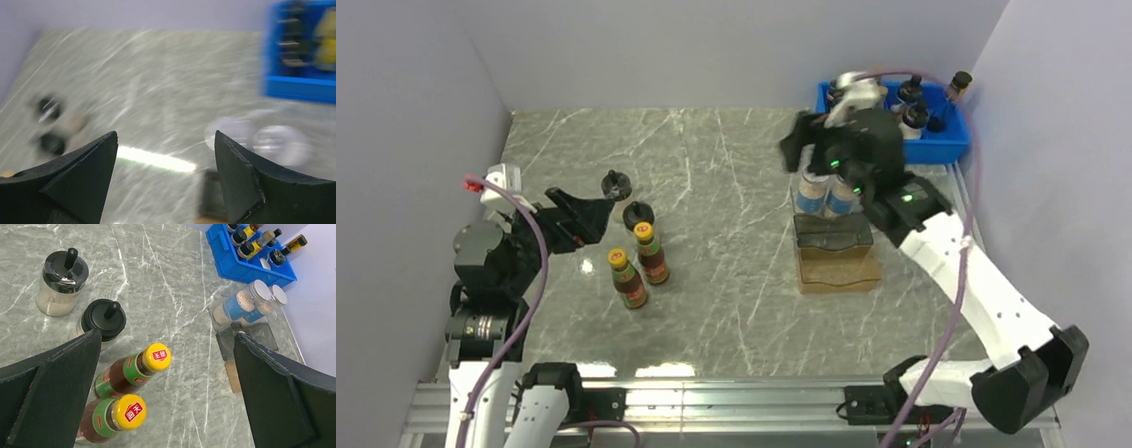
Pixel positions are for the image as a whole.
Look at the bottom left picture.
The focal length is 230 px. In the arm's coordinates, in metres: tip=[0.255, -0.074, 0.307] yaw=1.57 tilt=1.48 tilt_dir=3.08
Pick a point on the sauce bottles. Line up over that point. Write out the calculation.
Sauce bottles: pixel (130, 370)
Spot straight below the gripper: (68, 408)
Offset right in the picture ≈ 0.040 m
Offset up in the picture ≈ 0.028 m
Picture right, in the arm's axes = (cos(yaw), sin(yaw)) = (cos(1.57), sin(1.57)) = (0.001, 1.000)
Picture up, in the arm's axes = (-sin(yaw), cos(yaw)) = (-1.000, 0.001)
Move = offset right × picture right + offset up × picture up = 0.040 × (0.001, 1.000) + 0.028 × (-1.000, 0.001) = (-0.028, 0.040) m
Goal = tip + move = (0.255, -0.074) + (-0.028, 0.040) = (0.227, -0.034) m
Distance to move = √((-0.028)² + 0.040²) = 0.049 m
Already lined up (within 0.02 m)? 0.049 ≥ 0.02, so no
